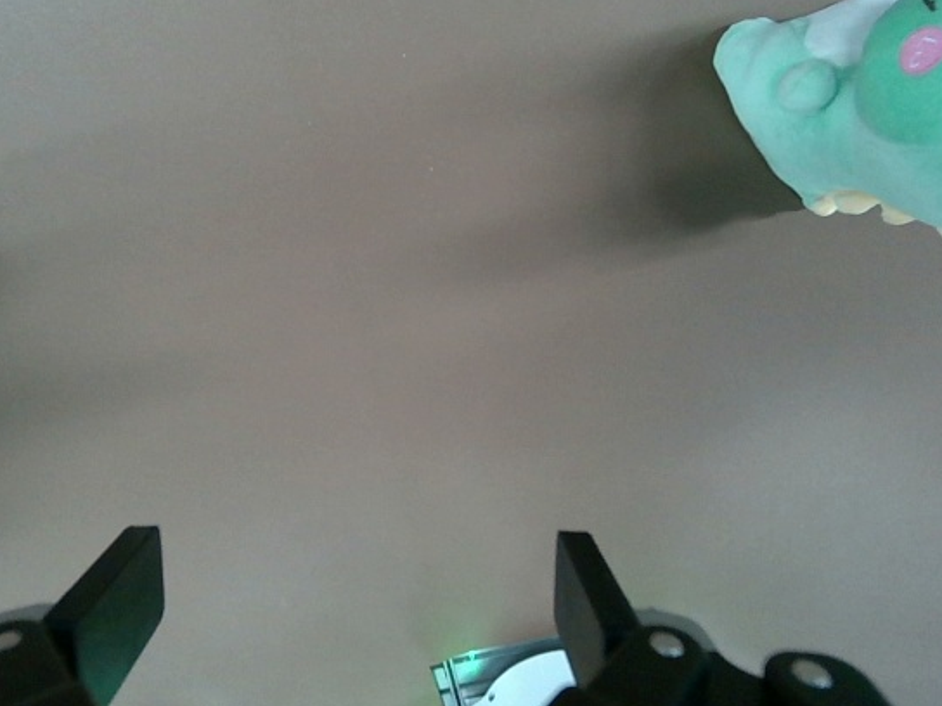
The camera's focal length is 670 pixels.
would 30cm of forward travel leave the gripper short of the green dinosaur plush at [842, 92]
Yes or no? No
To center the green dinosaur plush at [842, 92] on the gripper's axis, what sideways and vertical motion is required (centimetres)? Right by 21.8cm / up by 14.2cm
